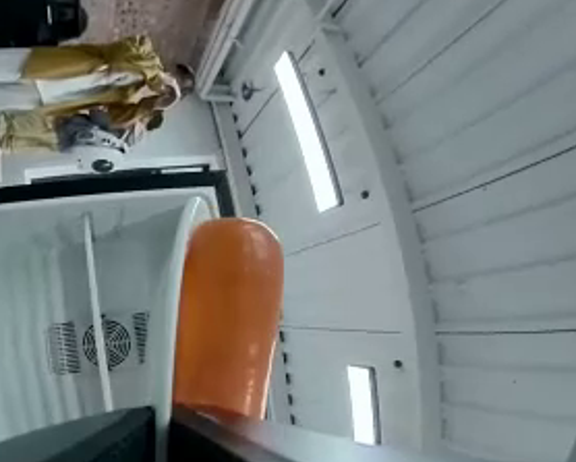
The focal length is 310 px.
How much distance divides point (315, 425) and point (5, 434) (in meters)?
3.044

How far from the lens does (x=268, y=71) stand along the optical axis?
294.9 cm

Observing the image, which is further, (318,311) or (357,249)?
(318,311)

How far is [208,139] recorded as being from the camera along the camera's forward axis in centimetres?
352.8

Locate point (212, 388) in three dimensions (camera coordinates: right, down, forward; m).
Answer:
(-0.026, 0.062, 0.112)

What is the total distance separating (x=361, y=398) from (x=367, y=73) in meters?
2.050

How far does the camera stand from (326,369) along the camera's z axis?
8.899 ft

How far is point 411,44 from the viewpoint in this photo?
1807 millimetres

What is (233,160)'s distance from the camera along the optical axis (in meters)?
3.531

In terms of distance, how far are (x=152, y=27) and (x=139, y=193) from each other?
3.241 meters

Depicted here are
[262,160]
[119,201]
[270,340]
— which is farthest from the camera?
[262,160]

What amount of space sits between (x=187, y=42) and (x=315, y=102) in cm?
165.0

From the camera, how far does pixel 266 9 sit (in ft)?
9.102

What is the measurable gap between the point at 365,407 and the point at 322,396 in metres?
0.984

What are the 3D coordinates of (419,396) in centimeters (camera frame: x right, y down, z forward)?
(80.3, 90.1, 173.8)

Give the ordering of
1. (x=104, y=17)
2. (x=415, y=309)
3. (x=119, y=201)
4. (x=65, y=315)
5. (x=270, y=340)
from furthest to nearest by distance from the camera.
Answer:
(x=104, y=17)
(x=415, y=309)
(x=65, y=315)
(x=119, y=201)
(x=270, y=340)

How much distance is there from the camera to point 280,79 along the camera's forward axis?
2240 millimetres

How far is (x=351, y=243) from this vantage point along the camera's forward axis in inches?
95.59

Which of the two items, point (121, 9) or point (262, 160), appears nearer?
point (121, 9)

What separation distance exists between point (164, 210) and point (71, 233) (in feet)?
0.452

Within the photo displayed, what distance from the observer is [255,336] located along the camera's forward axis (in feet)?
0.399

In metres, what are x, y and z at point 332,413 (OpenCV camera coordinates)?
(0.481, 1.563, 2.630)

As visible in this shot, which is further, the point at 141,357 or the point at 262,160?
the point at 262,160
